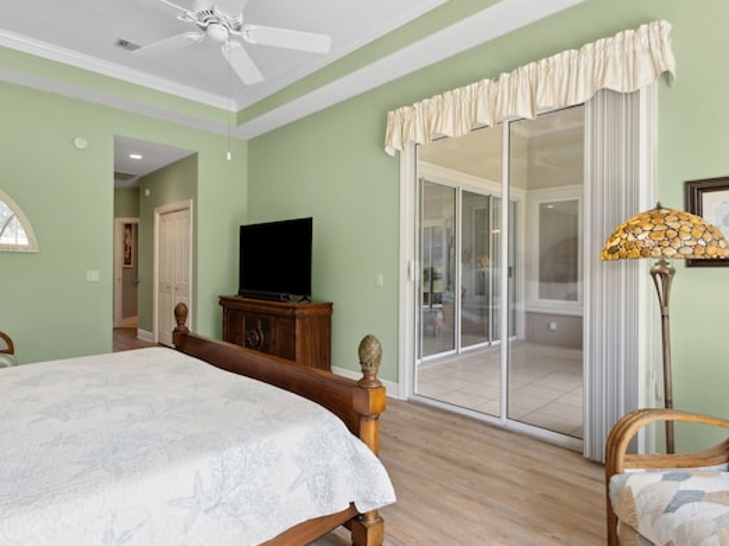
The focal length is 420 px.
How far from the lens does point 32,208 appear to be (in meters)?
4.03

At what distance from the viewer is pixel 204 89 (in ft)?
15.6

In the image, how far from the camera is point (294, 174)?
4973mm

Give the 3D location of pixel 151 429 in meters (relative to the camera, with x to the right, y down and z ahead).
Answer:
(-0.72, 0.53, 1.41)

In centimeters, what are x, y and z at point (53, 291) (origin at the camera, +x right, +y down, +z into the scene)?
(-312, 19, 416)

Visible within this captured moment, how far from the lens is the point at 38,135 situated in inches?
160

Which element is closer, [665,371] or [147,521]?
[147,521]

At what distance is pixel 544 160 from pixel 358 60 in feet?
5.94

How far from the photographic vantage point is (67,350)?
4.26 metres

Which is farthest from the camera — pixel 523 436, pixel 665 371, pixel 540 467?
pixel 523 436

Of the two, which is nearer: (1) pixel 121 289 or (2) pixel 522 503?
(2) pixel 522 503

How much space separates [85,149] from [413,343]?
3.91 m

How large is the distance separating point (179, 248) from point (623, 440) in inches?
225

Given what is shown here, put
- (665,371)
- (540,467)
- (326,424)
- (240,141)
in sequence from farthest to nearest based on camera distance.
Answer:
(240,141) > (540,467) > (665,371) > (326,424)

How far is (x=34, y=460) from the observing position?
1178 millimetres

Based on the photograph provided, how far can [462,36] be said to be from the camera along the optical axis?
10.5 feet

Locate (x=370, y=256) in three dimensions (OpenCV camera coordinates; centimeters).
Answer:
(5, -16, 419)

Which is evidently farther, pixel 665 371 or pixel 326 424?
pixel 665 371

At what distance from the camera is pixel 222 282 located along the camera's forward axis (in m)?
5.52

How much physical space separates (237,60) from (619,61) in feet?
8.11

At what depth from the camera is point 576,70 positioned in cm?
274

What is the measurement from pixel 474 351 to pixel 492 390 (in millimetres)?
680

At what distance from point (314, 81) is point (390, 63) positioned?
35.4 inches
